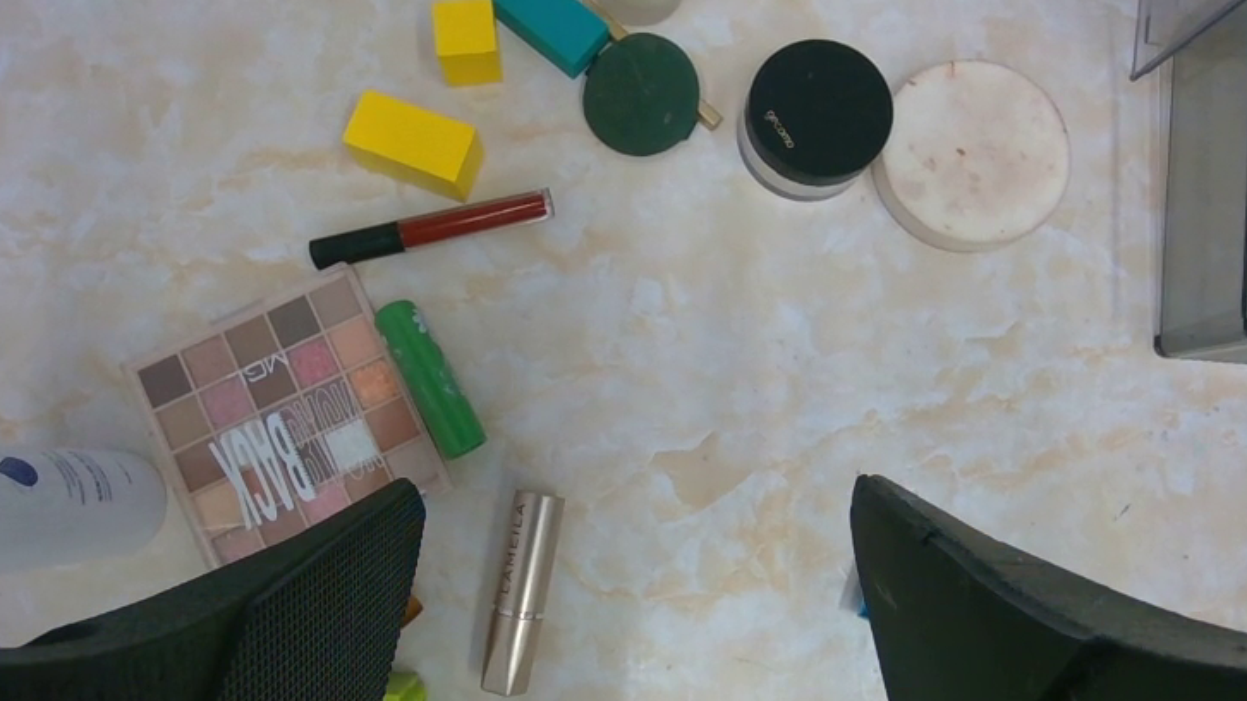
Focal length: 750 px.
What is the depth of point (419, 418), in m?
0.313
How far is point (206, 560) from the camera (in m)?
0.297
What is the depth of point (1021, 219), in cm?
32.7
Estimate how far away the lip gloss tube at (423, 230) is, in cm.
31.6
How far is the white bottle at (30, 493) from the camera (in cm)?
24.4
